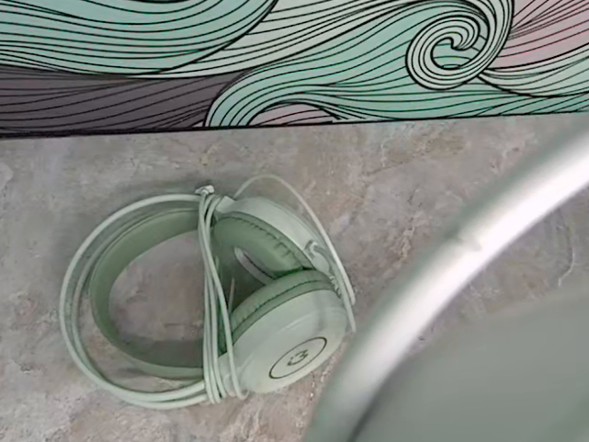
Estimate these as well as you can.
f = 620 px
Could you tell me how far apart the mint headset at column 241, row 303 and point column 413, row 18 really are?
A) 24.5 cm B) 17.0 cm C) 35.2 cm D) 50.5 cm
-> C
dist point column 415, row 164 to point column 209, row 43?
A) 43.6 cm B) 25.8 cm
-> B
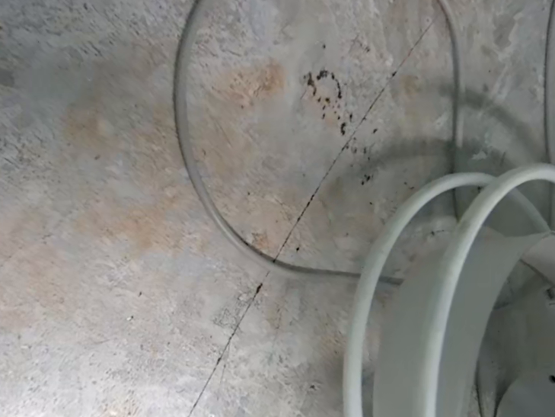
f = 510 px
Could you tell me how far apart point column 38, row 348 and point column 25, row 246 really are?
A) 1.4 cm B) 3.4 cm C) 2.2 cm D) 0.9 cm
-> B
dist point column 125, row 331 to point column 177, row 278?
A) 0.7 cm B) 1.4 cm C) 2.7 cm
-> C
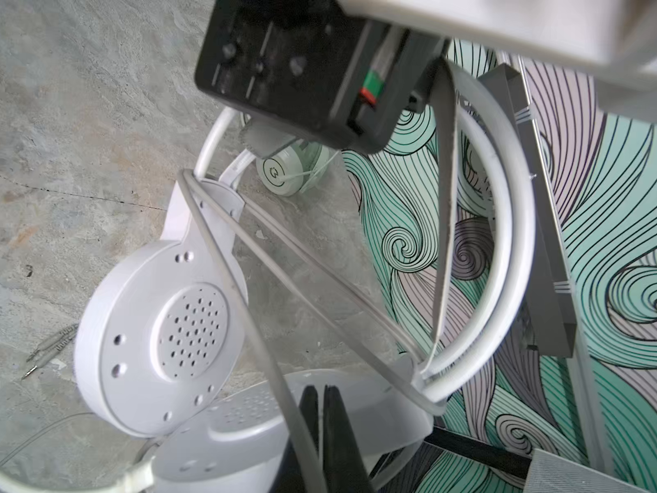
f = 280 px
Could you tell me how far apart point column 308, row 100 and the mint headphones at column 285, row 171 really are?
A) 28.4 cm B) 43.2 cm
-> B
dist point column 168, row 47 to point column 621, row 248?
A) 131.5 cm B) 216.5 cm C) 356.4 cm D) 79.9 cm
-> D
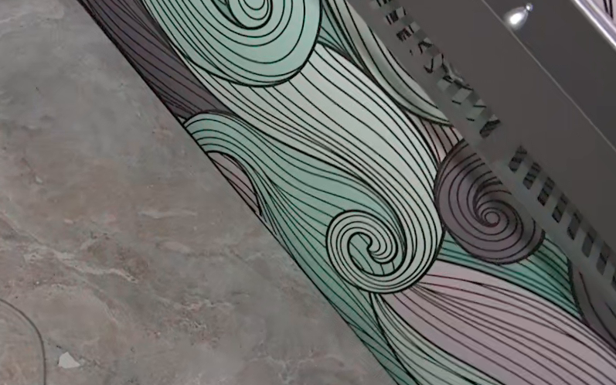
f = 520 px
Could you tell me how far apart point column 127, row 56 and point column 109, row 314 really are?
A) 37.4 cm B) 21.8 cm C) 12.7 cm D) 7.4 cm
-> A
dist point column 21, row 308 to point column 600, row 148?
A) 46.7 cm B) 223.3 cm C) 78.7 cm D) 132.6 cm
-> A
